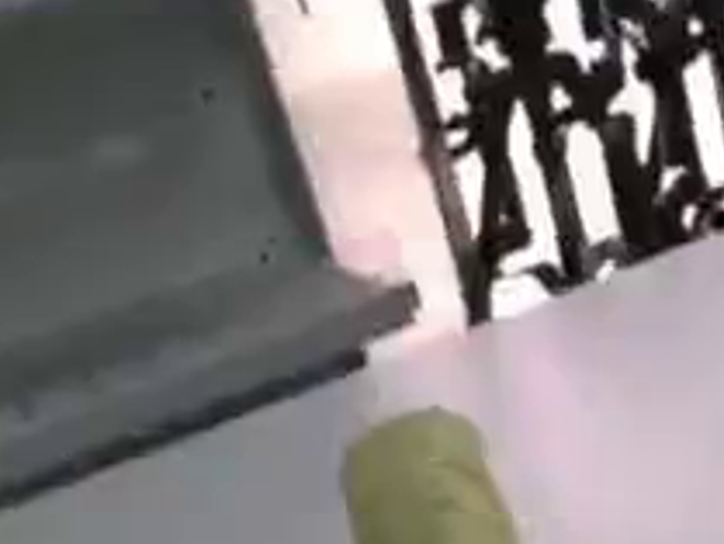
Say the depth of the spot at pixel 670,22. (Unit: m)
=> 1.253 meters
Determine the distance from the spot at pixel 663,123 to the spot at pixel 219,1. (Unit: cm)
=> 51.7 centimeters
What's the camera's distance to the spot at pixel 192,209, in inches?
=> 52.9 inches
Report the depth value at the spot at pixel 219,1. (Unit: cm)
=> 133.9 centimeters
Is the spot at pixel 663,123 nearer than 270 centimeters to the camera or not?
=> Yes
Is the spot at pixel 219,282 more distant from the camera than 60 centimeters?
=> Yes
